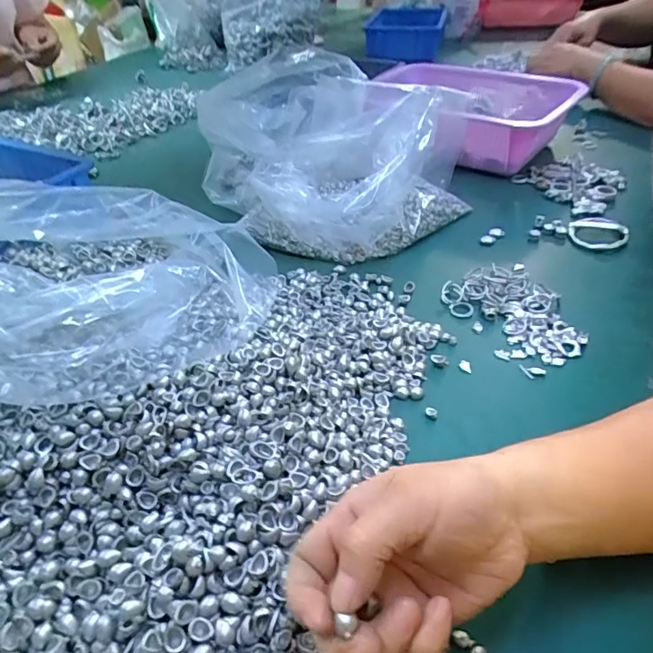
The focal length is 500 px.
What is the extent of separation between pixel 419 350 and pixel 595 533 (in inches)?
7.84

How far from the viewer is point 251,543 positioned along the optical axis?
0.27 metres

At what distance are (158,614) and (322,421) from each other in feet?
0.50

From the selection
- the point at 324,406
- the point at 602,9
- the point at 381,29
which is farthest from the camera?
the point at 381,29

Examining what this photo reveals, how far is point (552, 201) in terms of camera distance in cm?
59.0

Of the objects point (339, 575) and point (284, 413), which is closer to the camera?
point (339, 575)

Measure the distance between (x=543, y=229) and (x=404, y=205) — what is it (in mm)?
155

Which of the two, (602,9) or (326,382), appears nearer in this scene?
(326,382)

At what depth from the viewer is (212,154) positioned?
2.250 ft

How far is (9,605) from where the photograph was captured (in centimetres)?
26.2

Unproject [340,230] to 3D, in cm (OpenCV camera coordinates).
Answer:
(1.4, -9.9, 51.8)

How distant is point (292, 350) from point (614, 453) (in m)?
0.23

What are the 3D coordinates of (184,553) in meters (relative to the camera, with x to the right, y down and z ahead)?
(-0.076, 0.121, 0.267)

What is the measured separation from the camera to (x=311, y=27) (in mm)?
1091

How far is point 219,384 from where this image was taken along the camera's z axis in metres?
0.36

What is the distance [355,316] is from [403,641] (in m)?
0.28

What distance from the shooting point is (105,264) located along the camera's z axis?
17.88 inches

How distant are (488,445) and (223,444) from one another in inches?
7.20

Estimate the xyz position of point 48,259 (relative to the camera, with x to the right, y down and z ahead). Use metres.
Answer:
(-0.243, -0.059, 0.438)

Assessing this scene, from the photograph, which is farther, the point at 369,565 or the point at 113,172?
the point at 113,172

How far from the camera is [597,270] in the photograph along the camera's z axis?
504mm

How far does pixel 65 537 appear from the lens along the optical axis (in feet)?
0.94

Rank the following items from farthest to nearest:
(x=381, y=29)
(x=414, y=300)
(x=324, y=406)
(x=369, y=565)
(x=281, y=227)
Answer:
(x=381, y=29) > (x=281, y=227) > (x=414, y=300) > (x=324, y=406) > (x=369, y=565)
